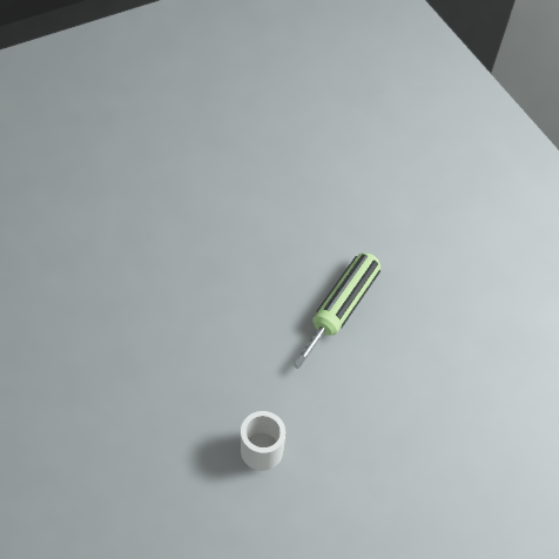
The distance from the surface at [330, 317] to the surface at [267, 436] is 10.1 cm.
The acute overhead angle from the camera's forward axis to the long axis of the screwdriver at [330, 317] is 28°.
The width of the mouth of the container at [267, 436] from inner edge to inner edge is 2.3 cm.
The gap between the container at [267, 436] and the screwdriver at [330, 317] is 5.0 cm.
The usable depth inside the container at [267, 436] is 2.9 cm.
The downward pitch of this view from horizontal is 57°.
